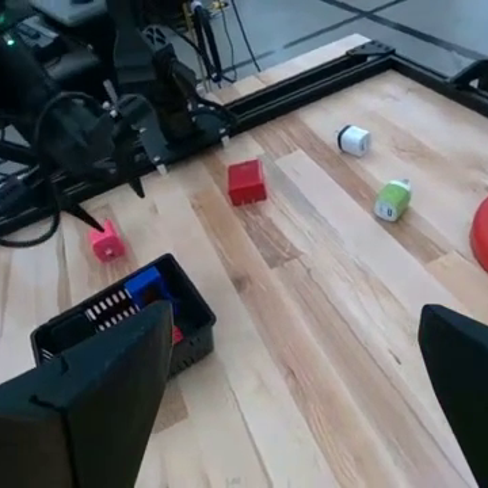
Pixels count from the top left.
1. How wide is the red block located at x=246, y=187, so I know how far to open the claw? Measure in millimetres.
roughly 47 mm
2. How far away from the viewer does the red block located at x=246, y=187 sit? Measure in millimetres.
roughly 554 mm
